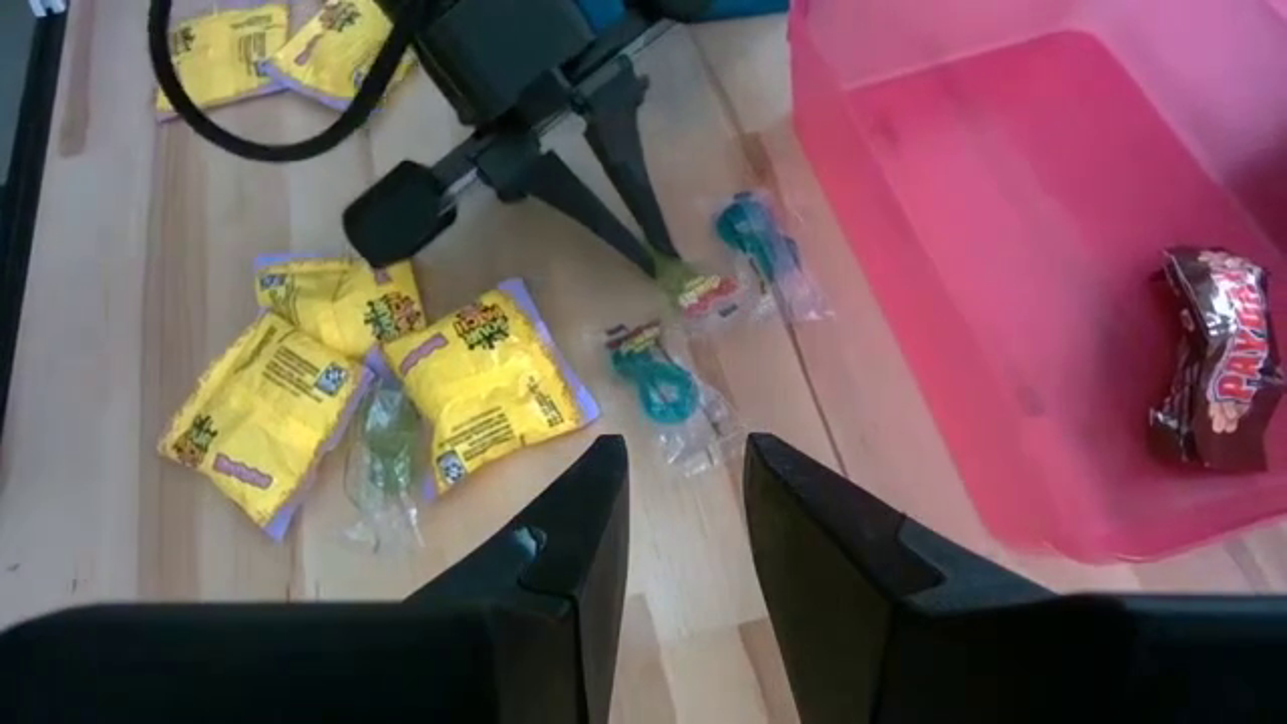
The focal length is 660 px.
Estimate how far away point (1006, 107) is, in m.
0.32
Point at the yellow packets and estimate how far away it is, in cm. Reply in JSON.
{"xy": [483, 383], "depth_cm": 27.1}
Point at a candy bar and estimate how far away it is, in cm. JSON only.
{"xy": [1203, 360], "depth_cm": 24.2}
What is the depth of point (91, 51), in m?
0.40
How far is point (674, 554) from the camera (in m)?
0.26
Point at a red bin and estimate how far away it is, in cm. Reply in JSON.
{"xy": [946, 222], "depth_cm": 30.1}
